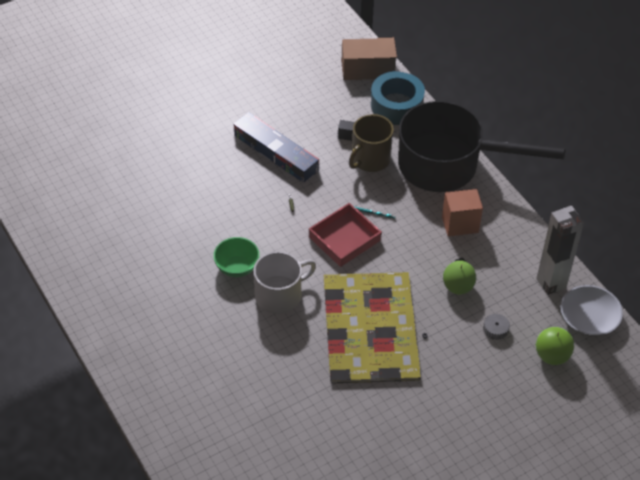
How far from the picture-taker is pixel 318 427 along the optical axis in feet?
7.708

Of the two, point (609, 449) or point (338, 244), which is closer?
point (609, 449)

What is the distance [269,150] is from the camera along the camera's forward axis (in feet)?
8.944

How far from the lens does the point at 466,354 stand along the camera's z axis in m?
2.452

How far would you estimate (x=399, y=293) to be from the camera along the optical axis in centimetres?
252.4

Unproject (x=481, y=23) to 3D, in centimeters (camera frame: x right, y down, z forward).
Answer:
(53.7, -71.9, 439.9)

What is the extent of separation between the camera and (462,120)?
2.746 m

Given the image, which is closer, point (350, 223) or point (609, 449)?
point (609, 449)

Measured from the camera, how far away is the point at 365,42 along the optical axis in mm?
2884

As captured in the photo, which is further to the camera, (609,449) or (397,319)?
(397,319)

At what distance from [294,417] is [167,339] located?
0.954 ft

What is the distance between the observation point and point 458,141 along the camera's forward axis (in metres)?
2.786

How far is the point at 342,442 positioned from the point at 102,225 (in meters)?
0.681

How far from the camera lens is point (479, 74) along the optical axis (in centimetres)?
424.7

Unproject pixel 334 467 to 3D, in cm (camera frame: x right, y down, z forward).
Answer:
(2.5, 39.5, 230.0)

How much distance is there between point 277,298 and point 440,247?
36.1 centimetres

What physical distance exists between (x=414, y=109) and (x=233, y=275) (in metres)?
0.530
